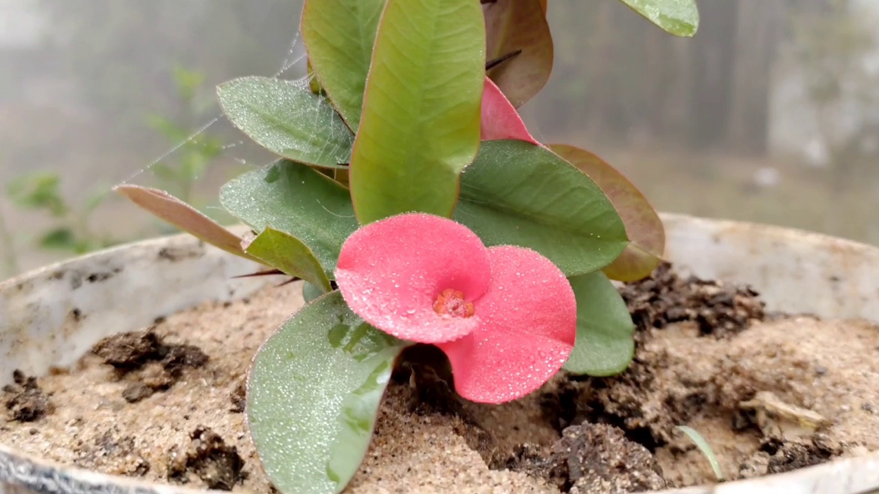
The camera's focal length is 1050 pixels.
Measured from the camera, the farther of the reddish-brown leaf at column 184, row 216 and the dark soil clump at column 690, row 303 is the dark soil clump.
Measured along its longest side, the pink flower at column 462, row 300 is about 3 centimetres.
Judging by eye, the pink petal at column 515, row 328 is 15 centimetres from the camera.
The object referred to as the dark soil clump at column 690, row 303 is roughly 3 centimetres long.
